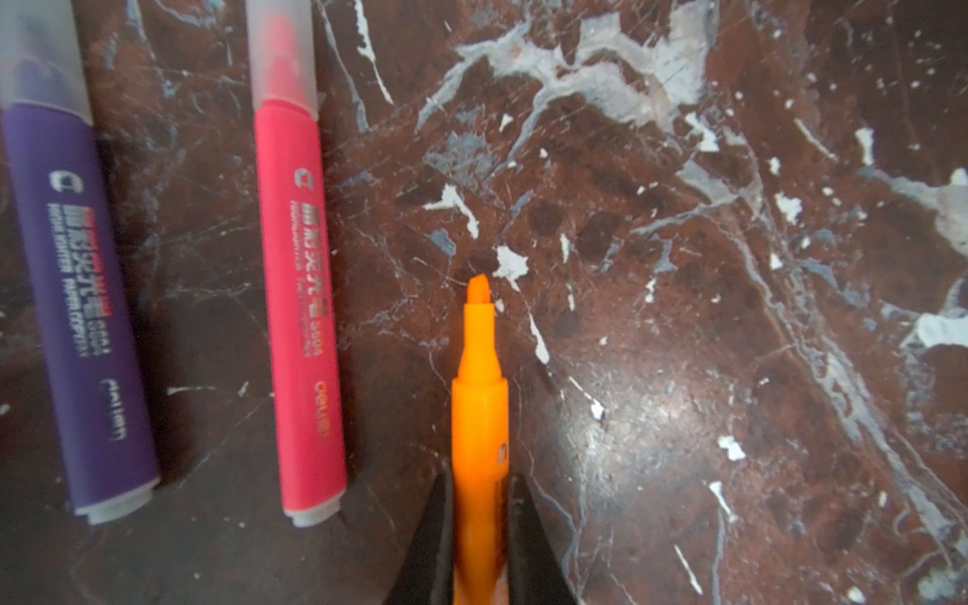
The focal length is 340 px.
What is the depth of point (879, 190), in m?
0.099
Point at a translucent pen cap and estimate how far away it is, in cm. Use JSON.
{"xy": [280, 19], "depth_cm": 8.7}
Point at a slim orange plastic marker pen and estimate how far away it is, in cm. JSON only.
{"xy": [479, 412], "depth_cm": 8.3}
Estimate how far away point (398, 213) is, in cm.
9.8
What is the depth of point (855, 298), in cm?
9.9
